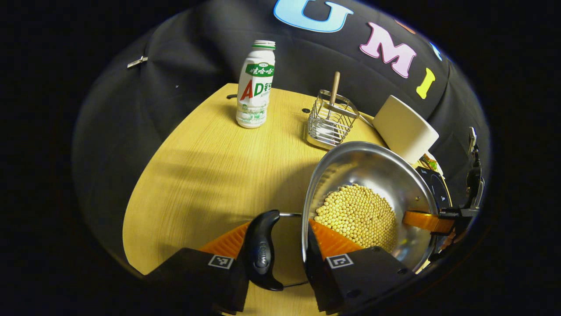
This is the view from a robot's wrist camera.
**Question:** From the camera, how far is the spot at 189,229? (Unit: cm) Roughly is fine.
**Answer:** 12 cm.

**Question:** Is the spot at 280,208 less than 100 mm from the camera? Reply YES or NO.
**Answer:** NO.

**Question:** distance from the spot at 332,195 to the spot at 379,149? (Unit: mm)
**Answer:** 119 mm.

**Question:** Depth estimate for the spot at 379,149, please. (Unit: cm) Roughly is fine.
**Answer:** 20 cm.

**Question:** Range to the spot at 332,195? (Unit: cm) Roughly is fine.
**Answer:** 20 cm.

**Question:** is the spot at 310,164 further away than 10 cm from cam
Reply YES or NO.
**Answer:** YES.

